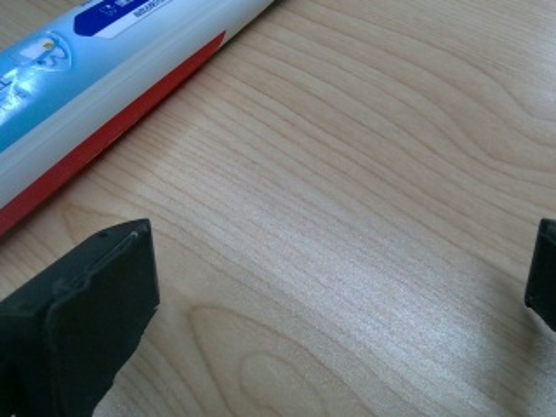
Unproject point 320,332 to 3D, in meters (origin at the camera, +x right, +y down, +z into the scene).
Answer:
(0.011, 0.033, 0.099)

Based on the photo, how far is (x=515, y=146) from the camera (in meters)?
0.119

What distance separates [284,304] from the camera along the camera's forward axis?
104 millimetres

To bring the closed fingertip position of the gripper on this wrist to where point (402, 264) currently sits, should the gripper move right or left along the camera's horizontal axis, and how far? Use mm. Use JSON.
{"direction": "right", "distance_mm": 18}

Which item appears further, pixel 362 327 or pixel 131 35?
pixel 131 35

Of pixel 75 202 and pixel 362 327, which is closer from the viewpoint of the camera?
pixel 362 327

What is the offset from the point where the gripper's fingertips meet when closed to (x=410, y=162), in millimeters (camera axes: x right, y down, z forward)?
(26, -22, 10)

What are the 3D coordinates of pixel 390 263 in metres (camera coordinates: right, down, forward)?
(0.032, 0.016, 0.106)

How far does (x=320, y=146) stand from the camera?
5.05 inches

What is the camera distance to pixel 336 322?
100 mm

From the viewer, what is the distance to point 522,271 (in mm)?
100

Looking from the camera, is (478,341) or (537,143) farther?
(537,143)

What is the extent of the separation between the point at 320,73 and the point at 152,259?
0.098 metres

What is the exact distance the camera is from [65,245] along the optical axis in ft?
0.397

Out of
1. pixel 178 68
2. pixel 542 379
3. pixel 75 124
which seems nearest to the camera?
pixel 542 379

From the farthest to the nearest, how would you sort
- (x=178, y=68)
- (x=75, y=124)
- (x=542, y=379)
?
1. (x=178, y=68)
2. (x=75, y=124)
3. (x=542, y=379)

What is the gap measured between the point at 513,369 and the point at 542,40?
12.8cm

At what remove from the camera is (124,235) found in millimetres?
80

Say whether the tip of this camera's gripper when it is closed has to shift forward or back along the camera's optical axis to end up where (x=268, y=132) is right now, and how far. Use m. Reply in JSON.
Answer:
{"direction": "forward", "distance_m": 0.022}

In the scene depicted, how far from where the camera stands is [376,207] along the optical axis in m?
0.115

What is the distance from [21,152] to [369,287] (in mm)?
102

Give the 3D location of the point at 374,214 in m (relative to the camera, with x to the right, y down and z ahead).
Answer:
(0.030, 0.002, 0.114)

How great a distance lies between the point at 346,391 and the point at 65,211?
0.337 feet

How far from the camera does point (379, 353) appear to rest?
9.4 centimetres

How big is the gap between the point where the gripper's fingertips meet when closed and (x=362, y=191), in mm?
16

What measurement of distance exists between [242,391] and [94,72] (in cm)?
10.1

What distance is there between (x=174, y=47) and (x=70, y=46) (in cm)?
3.1
